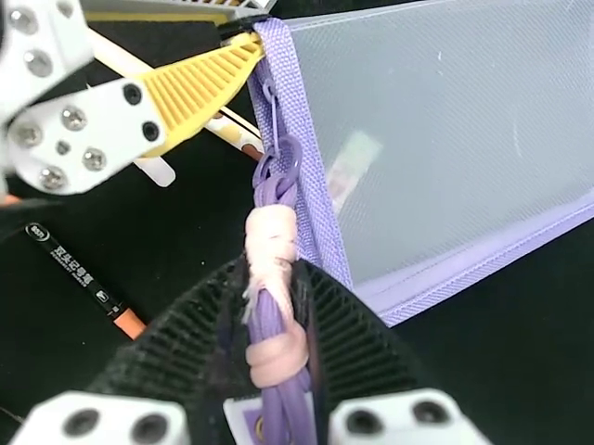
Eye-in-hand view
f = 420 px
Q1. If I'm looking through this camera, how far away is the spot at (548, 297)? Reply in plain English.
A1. The range from the camera to the spot at (548, 297) is 0.253 meters.

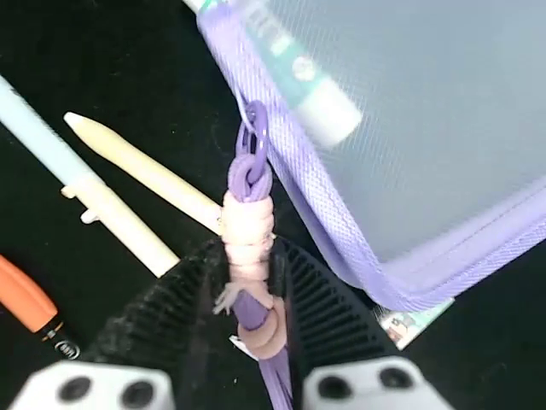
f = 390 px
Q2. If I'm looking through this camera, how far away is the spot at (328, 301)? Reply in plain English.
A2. The range from the camera to the spot at (328, 301) is 0.103 meters.

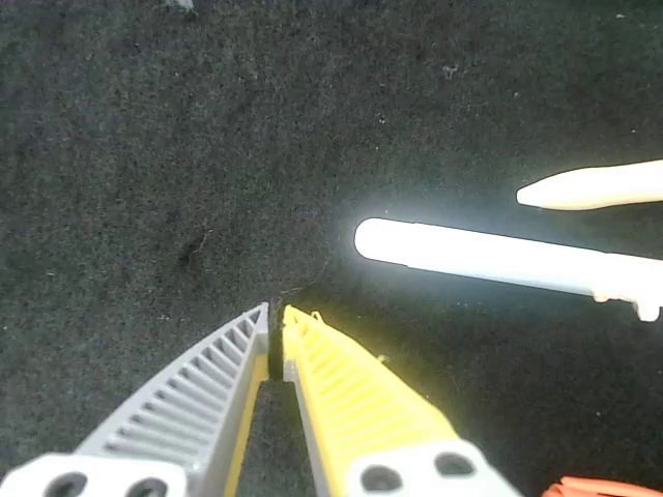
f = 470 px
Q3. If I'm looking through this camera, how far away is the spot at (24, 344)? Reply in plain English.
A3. The range from the camera to the spot at (24, 344) is 0.149 meters.

